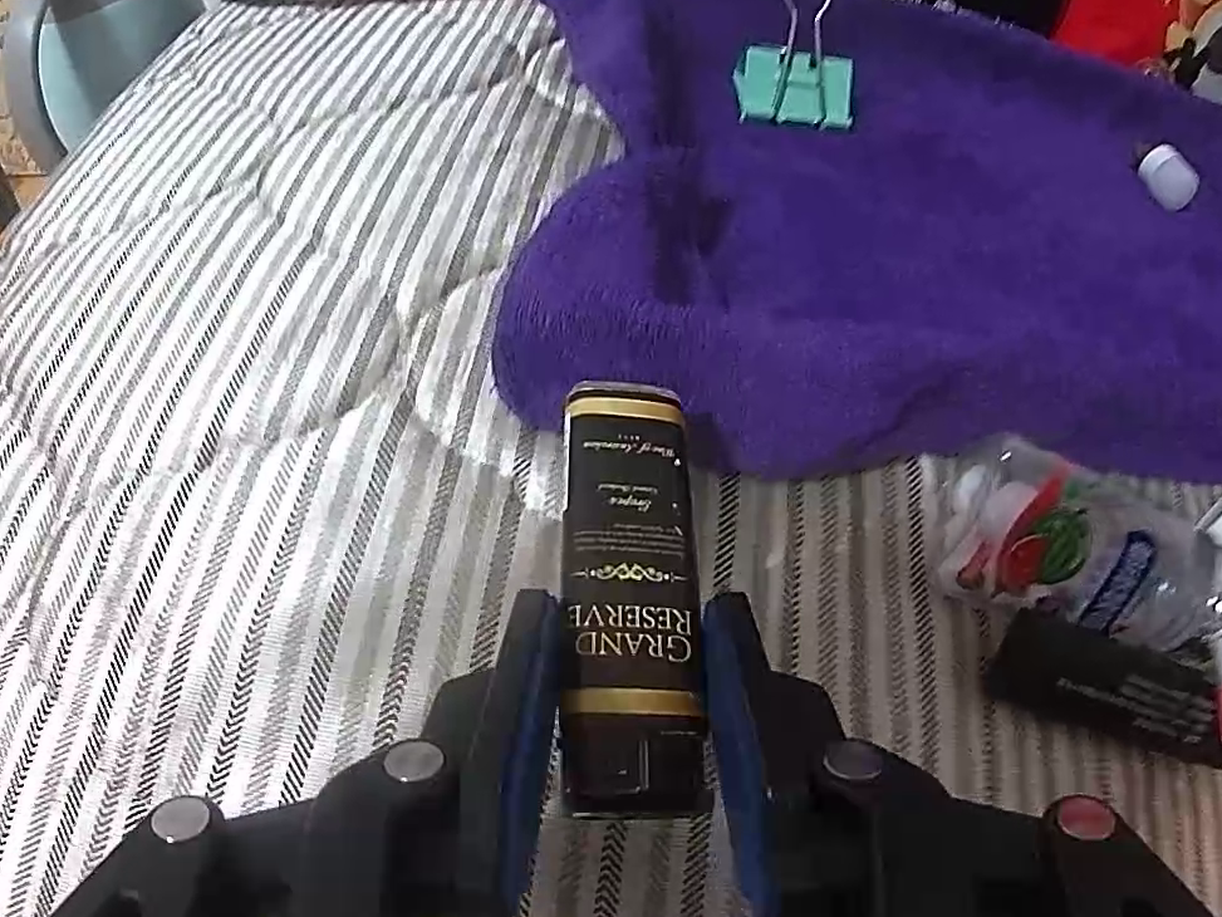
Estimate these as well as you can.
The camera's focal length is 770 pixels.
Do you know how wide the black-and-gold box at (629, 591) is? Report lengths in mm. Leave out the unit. 22
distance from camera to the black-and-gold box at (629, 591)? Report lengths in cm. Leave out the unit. 11.9
